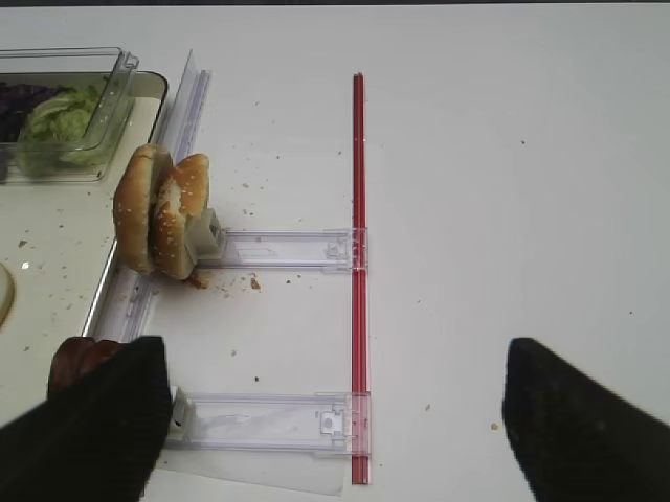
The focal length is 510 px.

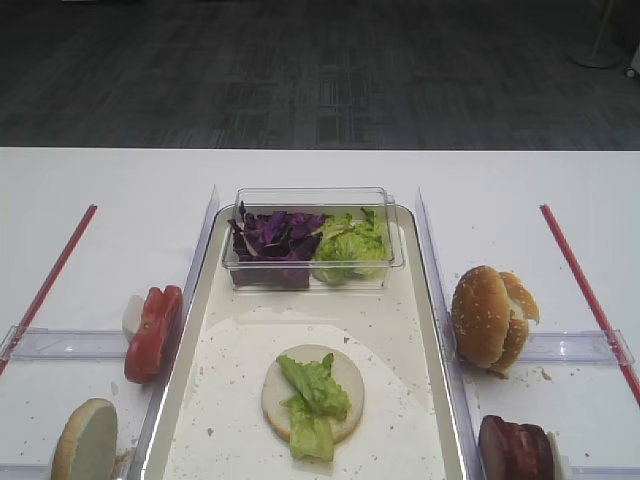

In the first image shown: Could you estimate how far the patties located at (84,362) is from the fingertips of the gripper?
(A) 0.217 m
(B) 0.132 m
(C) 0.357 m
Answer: (A)
